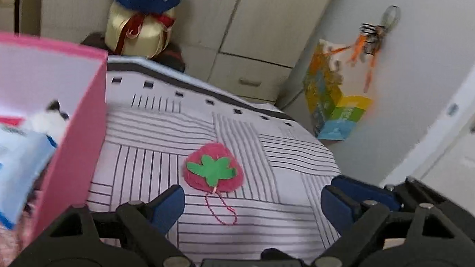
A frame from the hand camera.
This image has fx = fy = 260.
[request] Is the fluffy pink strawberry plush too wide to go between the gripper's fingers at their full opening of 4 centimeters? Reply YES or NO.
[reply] YES
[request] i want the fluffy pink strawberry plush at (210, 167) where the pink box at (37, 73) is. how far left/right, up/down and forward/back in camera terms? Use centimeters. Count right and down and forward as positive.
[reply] (-18.6, -10.0, -7.0)
